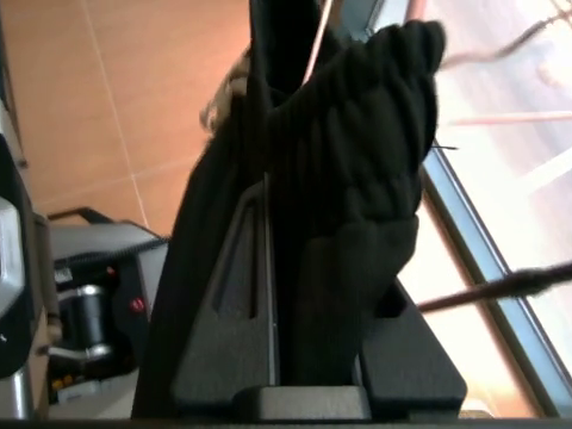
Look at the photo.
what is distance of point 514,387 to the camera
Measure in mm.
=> 1220 mm
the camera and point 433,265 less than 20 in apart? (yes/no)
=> No
